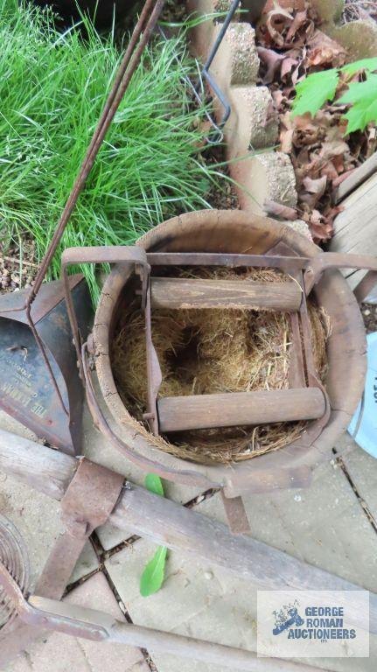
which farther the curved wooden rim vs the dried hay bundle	The dried hay bundle.
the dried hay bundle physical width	0.21 m.
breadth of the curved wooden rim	0.25 m.
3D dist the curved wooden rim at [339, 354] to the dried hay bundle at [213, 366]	0.17 m.
